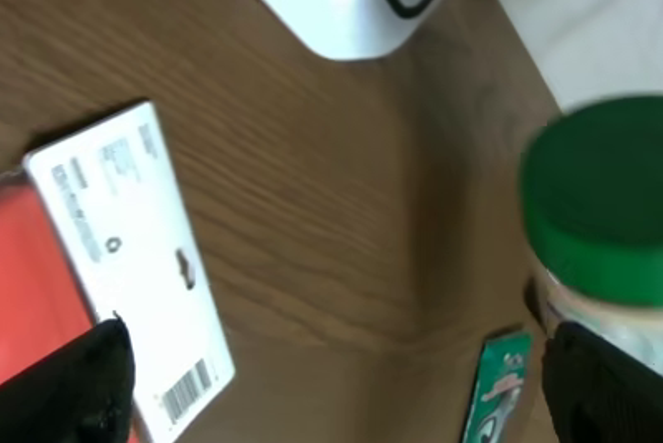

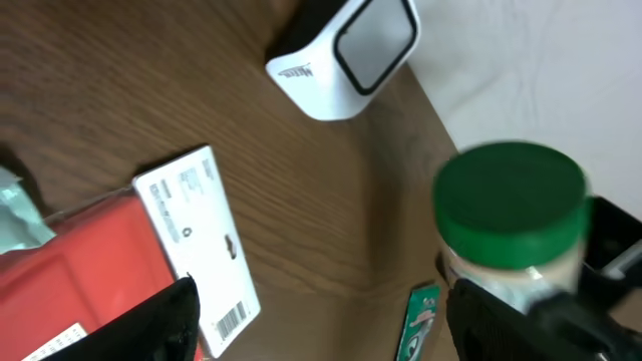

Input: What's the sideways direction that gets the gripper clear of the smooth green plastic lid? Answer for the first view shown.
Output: Left
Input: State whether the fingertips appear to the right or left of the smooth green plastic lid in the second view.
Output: Left
